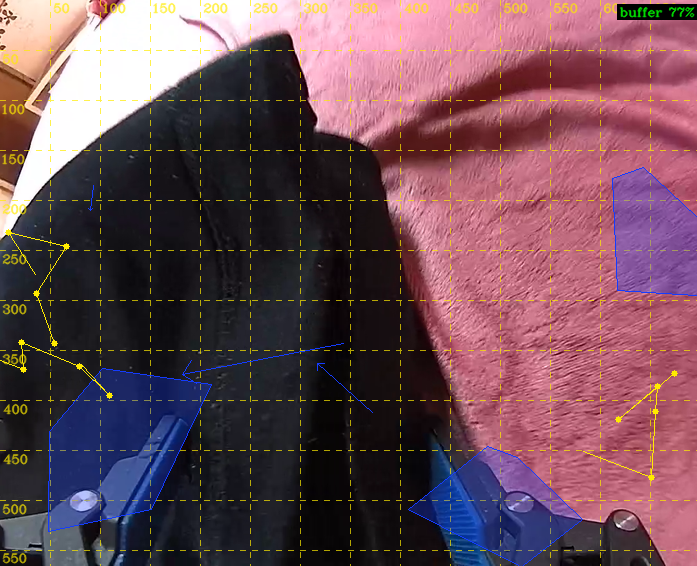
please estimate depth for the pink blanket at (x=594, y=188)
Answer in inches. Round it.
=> Roughly 4 in.
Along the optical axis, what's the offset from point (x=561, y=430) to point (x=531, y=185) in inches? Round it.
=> Point (x=531, y=185) is farther by 1 in.
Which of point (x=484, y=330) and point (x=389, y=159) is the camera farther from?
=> It's point (x=389, y=159).
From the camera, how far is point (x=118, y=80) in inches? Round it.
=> Looks like 13 in.
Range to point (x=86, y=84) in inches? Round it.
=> 16 in, roughly.
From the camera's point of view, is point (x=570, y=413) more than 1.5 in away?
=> Yes.
